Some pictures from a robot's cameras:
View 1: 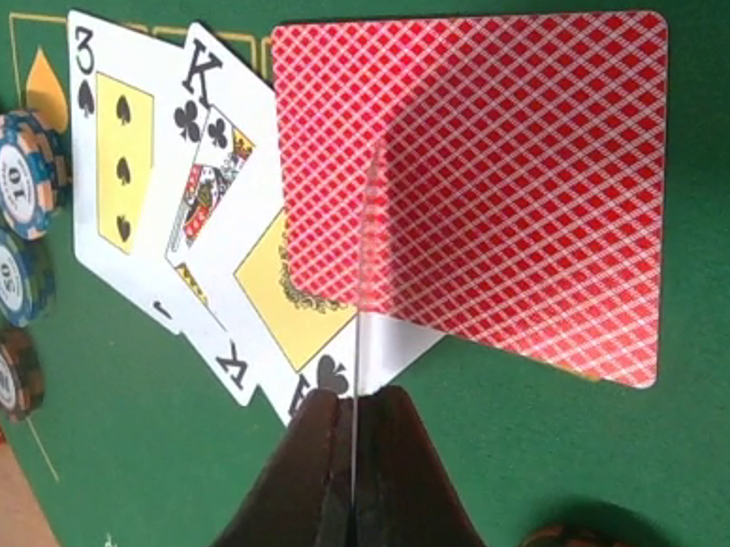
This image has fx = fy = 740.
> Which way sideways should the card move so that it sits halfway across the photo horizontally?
left
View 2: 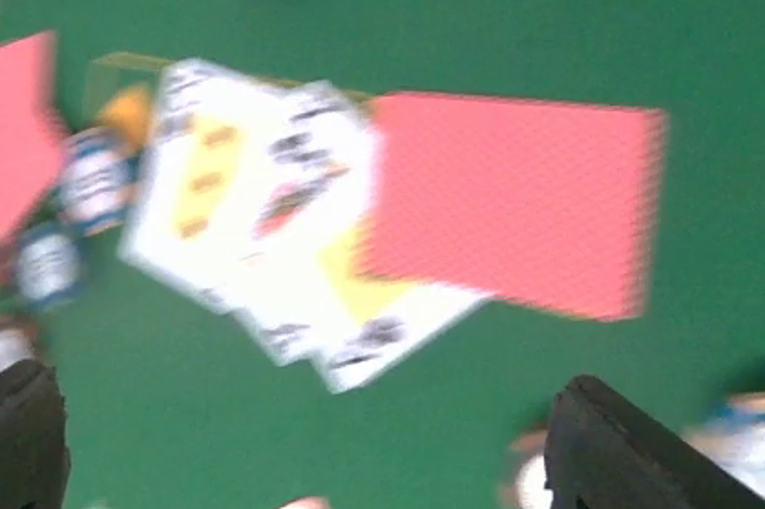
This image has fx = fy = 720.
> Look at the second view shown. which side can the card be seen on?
left
